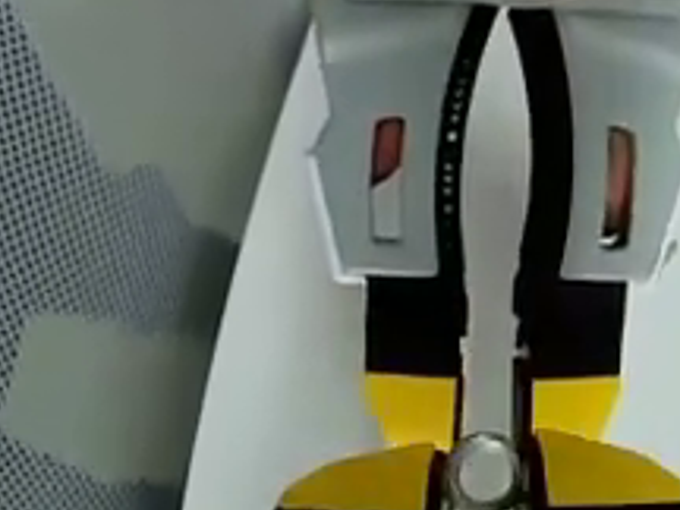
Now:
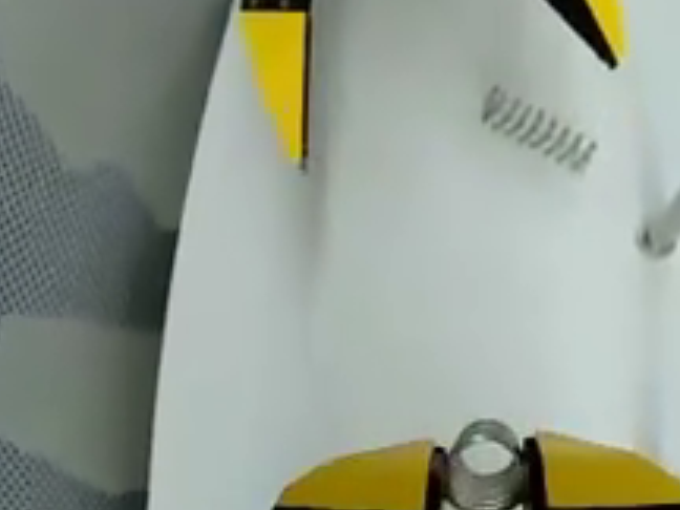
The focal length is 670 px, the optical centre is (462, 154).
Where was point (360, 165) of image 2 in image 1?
hidden
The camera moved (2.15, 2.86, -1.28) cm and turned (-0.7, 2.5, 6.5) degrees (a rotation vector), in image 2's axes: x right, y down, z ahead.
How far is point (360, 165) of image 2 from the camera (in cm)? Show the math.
Same point in image 1: hidden, so can't triangulate
Estimated depth ≈ 27.6 cm
